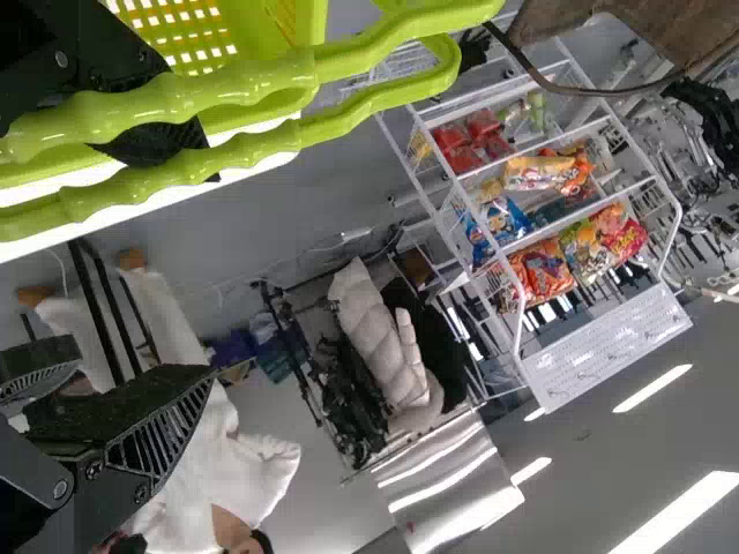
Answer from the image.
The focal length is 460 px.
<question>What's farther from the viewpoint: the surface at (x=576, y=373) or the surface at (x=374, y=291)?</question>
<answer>the surface at (x=374, y=291)</answer>
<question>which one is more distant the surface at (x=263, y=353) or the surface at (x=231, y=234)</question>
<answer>the surface at (x=263, y=353)</answer>
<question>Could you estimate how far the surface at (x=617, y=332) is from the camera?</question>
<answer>approx. 1.64 m</answer>
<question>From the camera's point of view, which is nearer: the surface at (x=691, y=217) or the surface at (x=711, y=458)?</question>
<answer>the surface at (x=691, y=217)</answer>
